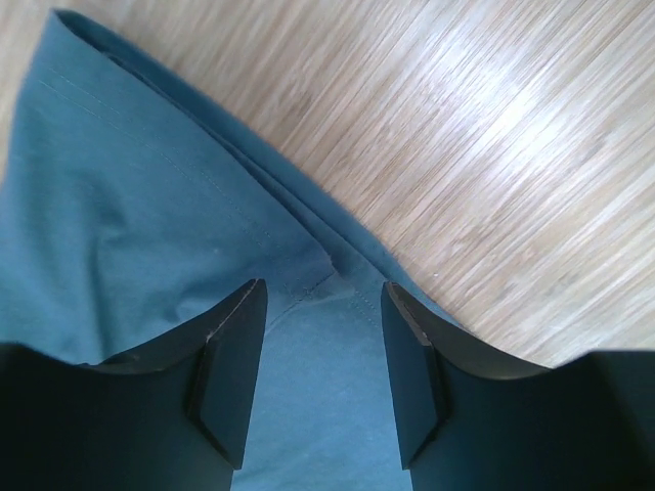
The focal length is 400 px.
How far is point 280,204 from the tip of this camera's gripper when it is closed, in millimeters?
45

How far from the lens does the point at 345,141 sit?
16.2cm

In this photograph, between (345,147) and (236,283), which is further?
(236,283)

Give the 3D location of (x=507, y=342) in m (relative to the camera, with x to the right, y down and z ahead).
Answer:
(0.088, 0.048, 0.197)

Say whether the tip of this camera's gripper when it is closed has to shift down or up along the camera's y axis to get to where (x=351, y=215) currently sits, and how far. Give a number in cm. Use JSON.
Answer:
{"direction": "up", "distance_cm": 3.1}

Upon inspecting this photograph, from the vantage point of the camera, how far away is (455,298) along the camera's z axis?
18.9 cm

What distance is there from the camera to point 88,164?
0.541 ft

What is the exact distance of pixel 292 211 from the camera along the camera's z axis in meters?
0.172

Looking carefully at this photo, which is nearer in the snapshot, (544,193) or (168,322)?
(544,193)

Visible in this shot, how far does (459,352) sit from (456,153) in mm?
101

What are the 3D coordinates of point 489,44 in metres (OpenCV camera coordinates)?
(0.059, -0.073, 0.145)

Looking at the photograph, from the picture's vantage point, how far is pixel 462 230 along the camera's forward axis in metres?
0.175

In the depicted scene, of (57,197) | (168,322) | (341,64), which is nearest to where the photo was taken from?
(341,64)

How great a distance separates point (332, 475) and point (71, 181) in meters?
0.216

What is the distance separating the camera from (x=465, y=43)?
0.476ft

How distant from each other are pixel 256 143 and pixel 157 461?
0.125m

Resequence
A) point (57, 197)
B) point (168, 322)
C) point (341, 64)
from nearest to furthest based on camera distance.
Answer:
1. point (341, 64)
2. point (57, 197)
3. point (168, 322)

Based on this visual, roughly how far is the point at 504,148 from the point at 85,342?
217mm

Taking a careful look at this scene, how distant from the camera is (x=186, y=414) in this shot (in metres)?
0.069

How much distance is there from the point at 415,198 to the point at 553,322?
9.4cm

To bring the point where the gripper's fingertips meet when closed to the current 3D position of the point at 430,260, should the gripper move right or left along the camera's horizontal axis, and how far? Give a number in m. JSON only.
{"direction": "right", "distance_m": 0.049}

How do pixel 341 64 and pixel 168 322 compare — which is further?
pixel 168 322

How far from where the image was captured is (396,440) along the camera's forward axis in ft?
0.750

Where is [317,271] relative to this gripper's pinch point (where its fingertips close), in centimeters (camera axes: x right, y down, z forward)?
(-0.2, -0.6, 3.2)

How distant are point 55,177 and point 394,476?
241 millimetres

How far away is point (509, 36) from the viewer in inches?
5.64

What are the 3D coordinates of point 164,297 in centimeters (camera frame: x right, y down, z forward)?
(-7.9, 2.5, 19.2)
